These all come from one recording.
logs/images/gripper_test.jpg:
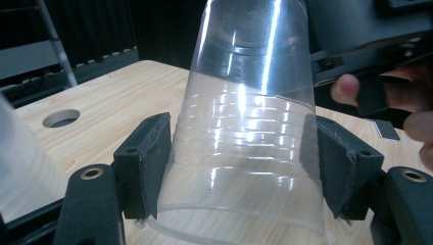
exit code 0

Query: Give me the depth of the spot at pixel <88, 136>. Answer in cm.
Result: 29.9 cm
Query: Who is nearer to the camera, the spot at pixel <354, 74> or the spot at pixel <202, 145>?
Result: the spot at pixel <202, 145>
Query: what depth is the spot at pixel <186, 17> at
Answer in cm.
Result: 118.8 cm
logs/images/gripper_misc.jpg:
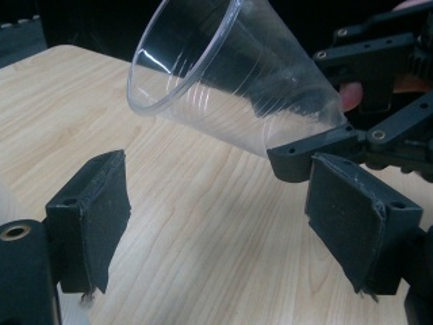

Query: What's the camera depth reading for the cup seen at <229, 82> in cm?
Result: 10.2 cm
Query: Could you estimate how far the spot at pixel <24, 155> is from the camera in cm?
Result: 28.5 cm
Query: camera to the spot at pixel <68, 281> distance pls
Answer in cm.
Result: 7.0 cm
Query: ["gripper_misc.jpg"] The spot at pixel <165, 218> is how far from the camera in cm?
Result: 25.3 cm
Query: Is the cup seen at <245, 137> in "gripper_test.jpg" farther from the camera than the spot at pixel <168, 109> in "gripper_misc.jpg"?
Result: no
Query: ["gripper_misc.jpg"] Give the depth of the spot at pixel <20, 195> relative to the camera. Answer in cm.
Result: 24.8 cm
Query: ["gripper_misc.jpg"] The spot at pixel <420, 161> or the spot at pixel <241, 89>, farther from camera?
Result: the spot at pixel <420, 161>
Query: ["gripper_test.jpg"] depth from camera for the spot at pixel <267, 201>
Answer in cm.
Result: 5.8 cm
